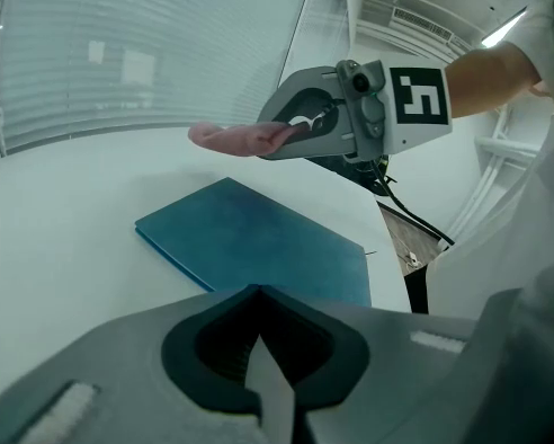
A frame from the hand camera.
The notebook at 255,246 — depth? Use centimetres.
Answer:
15.6cm.
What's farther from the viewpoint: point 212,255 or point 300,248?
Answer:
Point 300,248.
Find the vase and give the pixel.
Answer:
No vase visible.
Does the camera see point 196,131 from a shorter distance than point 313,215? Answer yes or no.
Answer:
Yes.
